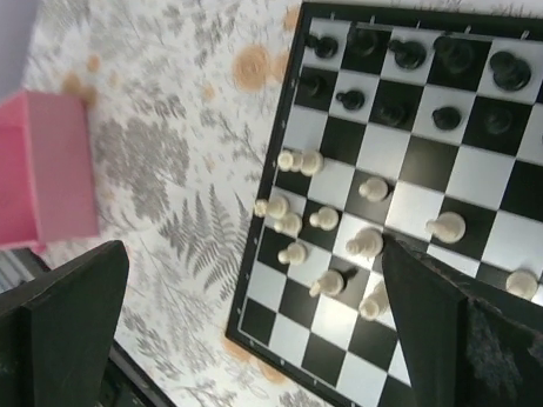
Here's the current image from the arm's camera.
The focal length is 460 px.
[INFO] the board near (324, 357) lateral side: Right.
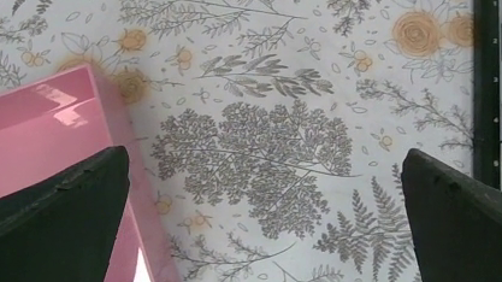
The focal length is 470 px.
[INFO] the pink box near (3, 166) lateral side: Left.
